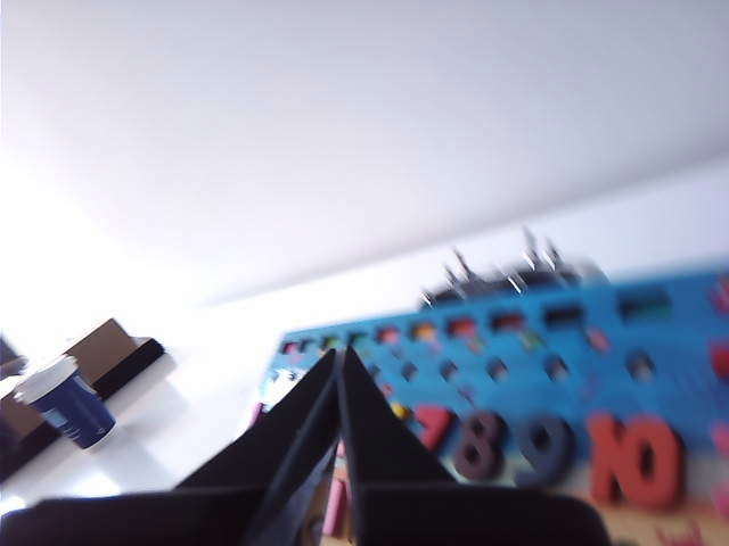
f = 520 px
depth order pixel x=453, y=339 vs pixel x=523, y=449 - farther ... Pixel x=453, y=339.
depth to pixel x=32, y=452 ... 74.6 centimeters.
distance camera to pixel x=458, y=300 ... 39.0 centimeters.
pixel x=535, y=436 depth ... 28.0 centimeters.
